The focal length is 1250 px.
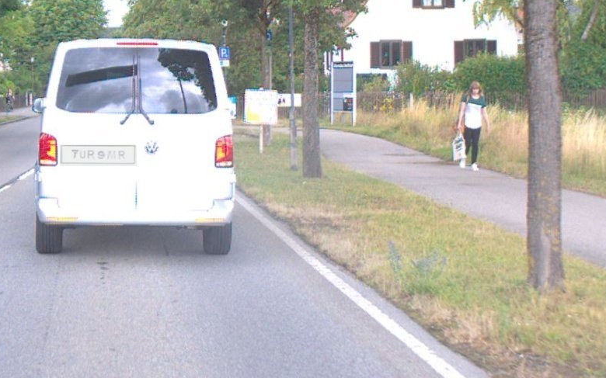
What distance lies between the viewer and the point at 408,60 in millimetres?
54156

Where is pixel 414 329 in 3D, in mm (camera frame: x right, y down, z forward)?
(719, 870, 8476)

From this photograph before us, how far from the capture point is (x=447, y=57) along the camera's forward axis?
60.6m

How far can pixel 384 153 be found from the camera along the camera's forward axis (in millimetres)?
31143

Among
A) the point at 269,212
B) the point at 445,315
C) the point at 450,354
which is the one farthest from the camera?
the point at 269,212

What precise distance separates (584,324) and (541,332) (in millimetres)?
393

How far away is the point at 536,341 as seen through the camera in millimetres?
7814

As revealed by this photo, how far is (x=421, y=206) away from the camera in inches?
675

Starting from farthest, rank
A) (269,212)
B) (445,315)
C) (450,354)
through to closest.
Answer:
1. (269,212)
2. (445,315)
3. (450,354)

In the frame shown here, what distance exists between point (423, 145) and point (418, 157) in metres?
3.23

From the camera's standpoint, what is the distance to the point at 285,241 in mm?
13100

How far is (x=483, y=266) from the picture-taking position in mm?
11025

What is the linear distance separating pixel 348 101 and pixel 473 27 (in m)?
16.7

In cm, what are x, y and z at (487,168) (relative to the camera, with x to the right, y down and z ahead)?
(376, -44, 2647)

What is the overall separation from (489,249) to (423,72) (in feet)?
137

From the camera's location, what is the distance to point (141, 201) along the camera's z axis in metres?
10.9

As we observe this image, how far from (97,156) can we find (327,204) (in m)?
6.86

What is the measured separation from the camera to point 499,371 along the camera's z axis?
7.38 meters

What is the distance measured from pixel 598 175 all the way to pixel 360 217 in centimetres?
766

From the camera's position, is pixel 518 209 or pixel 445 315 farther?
pixel 518 209

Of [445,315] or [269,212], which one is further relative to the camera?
[269,212]

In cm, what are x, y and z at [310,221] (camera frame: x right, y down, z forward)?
(8, 36, 1501)
